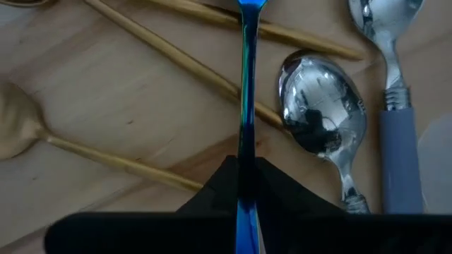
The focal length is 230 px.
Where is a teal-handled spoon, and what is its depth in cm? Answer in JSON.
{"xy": [247, 229], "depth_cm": 10.0}
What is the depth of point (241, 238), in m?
0.10
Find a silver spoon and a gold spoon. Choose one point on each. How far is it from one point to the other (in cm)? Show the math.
Silver spoon: pixel (323, 110), depth ≈ 10.3 cm
Gold spoon: pixel (24, 130), depth ≈ 9.9 cm
Difference in the image plane ≈ 13.2 cm
Depth difference = 10.3 - 9.9 = 0.4 cm
Distance = sqrt(difference in the image plane^2 + depth difference^2) = sqrt(13.2^2 + 0.4^2) = 13.2 cm
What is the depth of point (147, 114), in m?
0.11
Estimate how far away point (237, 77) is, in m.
0.11
